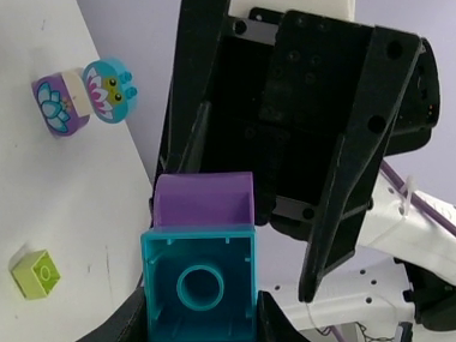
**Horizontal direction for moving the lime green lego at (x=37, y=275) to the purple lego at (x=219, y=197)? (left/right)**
right

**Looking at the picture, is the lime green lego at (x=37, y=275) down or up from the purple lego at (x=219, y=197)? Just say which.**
down

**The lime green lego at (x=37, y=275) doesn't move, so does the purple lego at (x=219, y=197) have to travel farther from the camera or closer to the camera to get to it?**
farther

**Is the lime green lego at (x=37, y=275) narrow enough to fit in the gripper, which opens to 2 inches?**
yep

